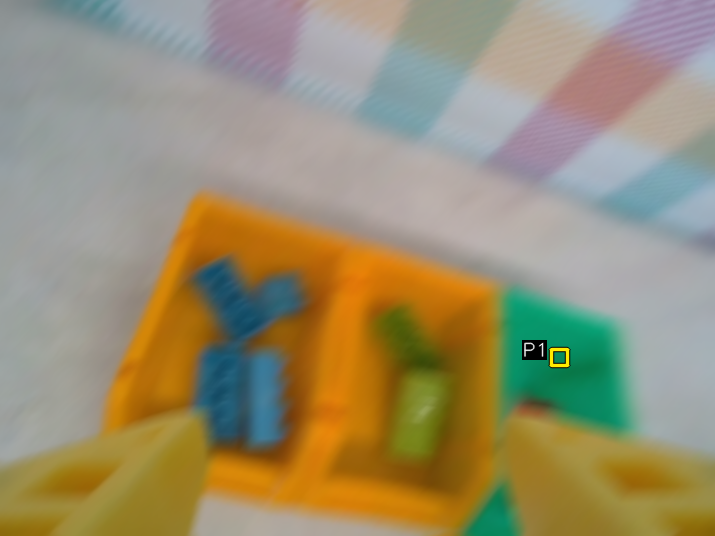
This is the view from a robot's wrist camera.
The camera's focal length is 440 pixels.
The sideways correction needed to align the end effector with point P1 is 7.7 inches right.
